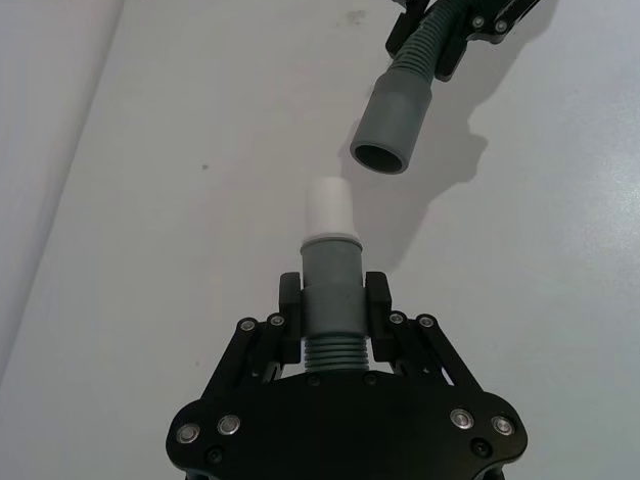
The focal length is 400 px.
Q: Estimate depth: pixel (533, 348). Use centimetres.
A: Looks like 21.1 centimetres.
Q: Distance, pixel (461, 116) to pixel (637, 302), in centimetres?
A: Roughly 16.3 centimetres.
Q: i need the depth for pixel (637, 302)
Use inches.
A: Its depth is about 8.4 inches.
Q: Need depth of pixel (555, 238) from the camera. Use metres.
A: Its depth is about 0.236 metres.
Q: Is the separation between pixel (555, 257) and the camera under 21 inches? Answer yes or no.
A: yes
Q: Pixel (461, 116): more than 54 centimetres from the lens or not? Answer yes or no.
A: no
